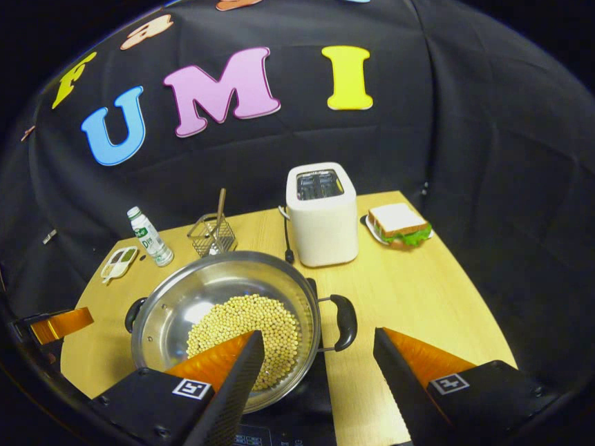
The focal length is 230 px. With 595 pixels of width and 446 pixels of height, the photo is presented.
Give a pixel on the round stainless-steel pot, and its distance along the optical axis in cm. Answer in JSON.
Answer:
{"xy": [225, 315], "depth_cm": 31.6}

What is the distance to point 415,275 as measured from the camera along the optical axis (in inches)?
14.59

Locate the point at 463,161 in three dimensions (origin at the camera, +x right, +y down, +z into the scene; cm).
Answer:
(61.6, -28.0, 63.5)

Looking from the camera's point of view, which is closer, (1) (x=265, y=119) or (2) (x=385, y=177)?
(1) (x=265, y=119)

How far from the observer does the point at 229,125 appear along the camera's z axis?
655 millimetres

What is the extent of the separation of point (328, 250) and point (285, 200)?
1.550ft

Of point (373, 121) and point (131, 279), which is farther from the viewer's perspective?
point (373, 121)

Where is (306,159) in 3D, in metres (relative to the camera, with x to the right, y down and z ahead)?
(0.029, -0.256, 0.758)

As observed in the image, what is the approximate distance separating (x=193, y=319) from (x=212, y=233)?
23.3 centimetres

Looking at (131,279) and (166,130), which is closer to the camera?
(131,279)

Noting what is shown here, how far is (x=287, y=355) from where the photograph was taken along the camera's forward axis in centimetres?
24.2

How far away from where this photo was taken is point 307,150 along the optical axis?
737 mm

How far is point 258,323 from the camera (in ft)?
0.963

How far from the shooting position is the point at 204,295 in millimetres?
340

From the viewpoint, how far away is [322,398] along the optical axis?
187mm

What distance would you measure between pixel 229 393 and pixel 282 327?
0.229 m

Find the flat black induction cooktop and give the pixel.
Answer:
(294, 419)

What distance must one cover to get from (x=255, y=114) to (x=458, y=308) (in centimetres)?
79.8

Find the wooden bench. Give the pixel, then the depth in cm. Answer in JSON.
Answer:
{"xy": [425, 295], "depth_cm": 32.7}

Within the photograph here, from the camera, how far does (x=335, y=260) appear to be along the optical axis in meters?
0.432
